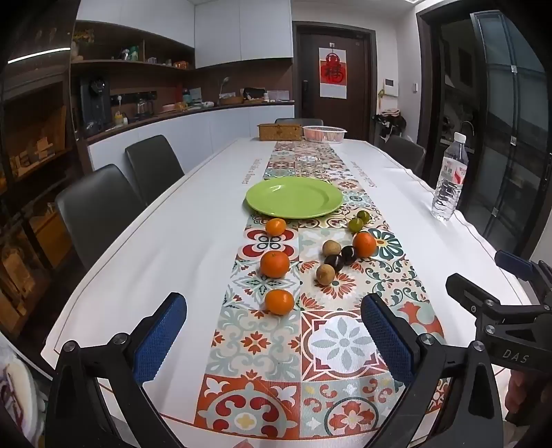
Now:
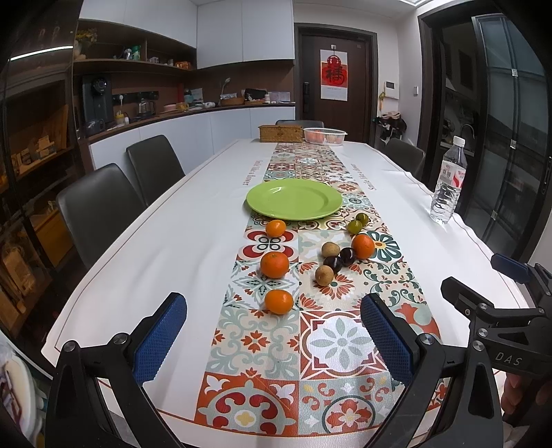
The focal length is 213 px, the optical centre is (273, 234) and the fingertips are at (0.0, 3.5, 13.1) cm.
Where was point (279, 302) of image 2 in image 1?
[280, 302]
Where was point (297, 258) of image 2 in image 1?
[297, 257]
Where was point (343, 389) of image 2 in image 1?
[346, 390]
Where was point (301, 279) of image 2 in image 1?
[302, 278]
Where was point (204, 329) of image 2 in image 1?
[204, 330]
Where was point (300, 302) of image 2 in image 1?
[301, 302]
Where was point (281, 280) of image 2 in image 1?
[281, 279]
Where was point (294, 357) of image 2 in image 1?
[295, 359]
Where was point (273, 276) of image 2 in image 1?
[273, 275]
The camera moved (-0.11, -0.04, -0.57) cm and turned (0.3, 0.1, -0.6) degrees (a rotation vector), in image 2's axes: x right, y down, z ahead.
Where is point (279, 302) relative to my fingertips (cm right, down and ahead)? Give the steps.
Same point in image 1: (280, 302)
Lens distortion: small
Without the rotation = (280, 302) rotated by (-0.3, -0.1, 0.6) degrees = (279, 303)
Parallax in y = 303 - 302 = 1 px, too small to triangulate
Depth by eye ≈ 23.9 cm
Right of the camera ≈ 0.7 cm
Down from the camera ≈ 8.0 cm
From the fingertips = (right, down, depth) - fingertips = (0.7, 8.0, 23.9) - (0.0, 3.5, 13.1) = (0.7, 4.5, 10.8) cm
Would the fingertips close on that exact spot? no
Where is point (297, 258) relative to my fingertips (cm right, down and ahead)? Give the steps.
Same point in image 1: (297, 257)
Lens distortion: small
Without the rotation = (297, 257) rotated by (-0.3, -0.1, 0.6) degrees = (296, 258)
Parallax in x = 296 - 297 = -1 px, too small to triangulate
Depth by eye ≈ 33.6 cm
Right of the camera = (x - centre x) · depth / focal length = (297 - 273) · 33.6 / 213 = 3.8 cm
Down from the camera = (y - centre y) · depth / focal length = (258 - 234) · 33.6 / 213 = 3.8 cm
From the fingertips = (right, down, depth) - fingertips = (3.8, 3.8, 33.6) - (0.0, 3.5, 13.1) = (3.8, 0.3, 20.5) cm
Would the fingertips close on that exact spot? no
